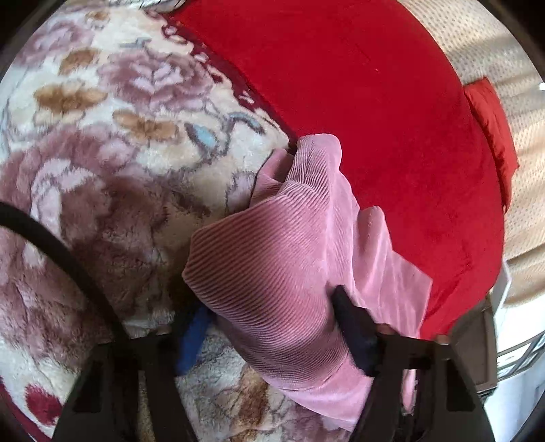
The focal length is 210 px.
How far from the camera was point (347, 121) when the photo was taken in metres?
0.314

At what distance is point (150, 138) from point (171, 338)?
0.127 metres

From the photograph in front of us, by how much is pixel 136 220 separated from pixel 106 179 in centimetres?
3.3

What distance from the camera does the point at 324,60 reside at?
27.6cm

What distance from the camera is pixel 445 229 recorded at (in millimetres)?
381

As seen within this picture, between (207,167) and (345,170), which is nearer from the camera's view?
(207,167)

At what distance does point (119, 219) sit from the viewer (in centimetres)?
8.7

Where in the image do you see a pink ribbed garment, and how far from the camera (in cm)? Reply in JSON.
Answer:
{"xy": [282, 258], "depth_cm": 8.8}

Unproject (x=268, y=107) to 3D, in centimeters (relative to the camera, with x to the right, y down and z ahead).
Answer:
(-0.5, -18.7, 26.9)

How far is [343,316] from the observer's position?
9.5 centimetres

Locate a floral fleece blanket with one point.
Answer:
[102, 143]

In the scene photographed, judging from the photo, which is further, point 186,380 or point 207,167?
point 207,167

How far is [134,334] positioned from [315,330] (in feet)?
0.296

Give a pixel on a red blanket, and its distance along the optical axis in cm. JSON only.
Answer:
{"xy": [358, 101], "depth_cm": 30.3}

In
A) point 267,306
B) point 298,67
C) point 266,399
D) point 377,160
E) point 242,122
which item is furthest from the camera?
point 377,160

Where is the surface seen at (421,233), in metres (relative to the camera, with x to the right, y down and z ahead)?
(0.334, -0.001, 0.382)

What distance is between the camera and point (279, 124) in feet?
0.853

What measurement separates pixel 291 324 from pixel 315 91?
0.361 meters

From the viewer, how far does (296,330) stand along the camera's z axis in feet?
0.280

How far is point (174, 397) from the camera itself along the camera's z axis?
4.4cm
